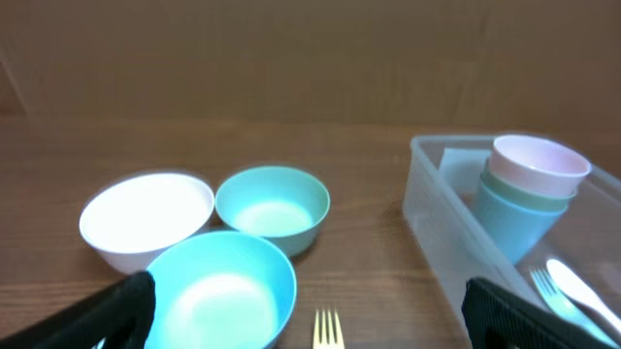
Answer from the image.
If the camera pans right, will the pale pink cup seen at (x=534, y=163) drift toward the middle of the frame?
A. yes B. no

A. yes

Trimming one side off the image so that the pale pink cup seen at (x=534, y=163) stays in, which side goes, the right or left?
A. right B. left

B. left

